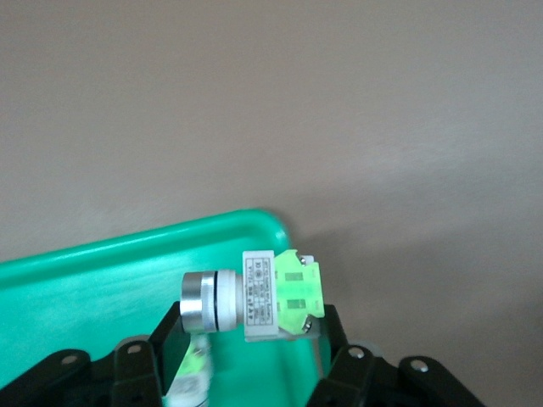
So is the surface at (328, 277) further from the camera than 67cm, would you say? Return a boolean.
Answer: false
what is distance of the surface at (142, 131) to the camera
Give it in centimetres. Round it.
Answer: 27cm
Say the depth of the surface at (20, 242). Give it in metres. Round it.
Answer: 0.26m
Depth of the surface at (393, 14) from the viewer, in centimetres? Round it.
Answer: 28cm
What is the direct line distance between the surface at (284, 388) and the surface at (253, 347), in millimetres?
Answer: 42mm
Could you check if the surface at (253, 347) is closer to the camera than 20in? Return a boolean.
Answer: true
